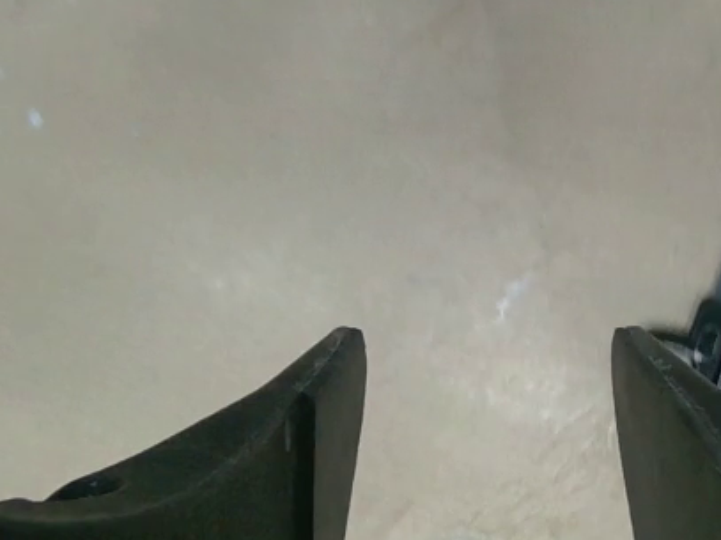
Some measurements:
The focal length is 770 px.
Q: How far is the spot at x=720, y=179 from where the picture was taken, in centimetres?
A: The depth of the spot at x=720, y=179 is 24.2 centimetres.
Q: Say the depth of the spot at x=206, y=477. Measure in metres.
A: The distance between the lens and the spot at x=206, y=477 is 0.081 metres.
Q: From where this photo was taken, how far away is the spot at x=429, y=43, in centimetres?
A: The camera sees the spot at x=429, y=43 at a depth of 26.0 centimetres.
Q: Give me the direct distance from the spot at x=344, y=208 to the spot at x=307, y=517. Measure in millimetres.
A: A string stretched from the spot at x=344, y=208 to the spot at x=307, y=517 would measure 187 millimetres.
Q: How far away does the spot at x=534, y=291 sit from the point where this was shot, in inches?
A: Relative to the camera, the spot at x=534, y=291 sits at a depth of 10.6 inches.
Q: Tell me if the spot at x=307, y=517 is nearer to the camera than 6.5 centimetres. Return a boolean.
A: false
